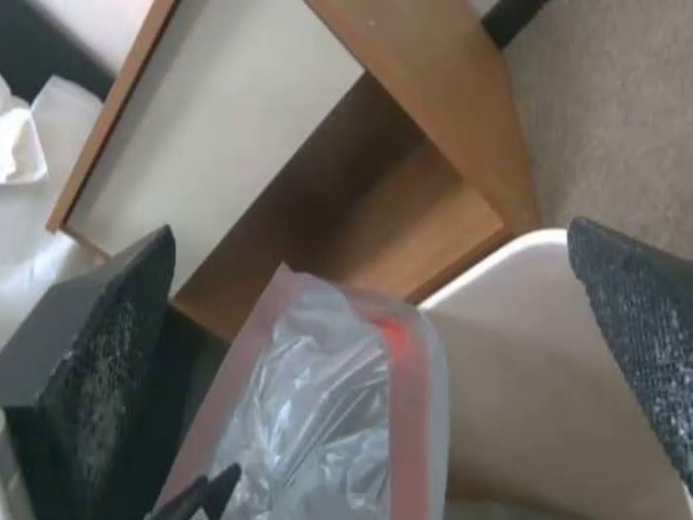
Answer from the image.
> How far apart are the surface at (189, 189) and the surface at (237, 245) in real space, point to point (metres)? Tell me briefly.
They're about 0.248 m apart.
> Is the surface at (568, 210) nearer the camera than the surface at (237, 245), or is it the reverse? Tell me briefly.
It's the surface at (568, 210).
> If I'm looking through this camera, how far away is the surface at (95, 32) (metres)? Tell me briefly.
I'd say 0.763 m.
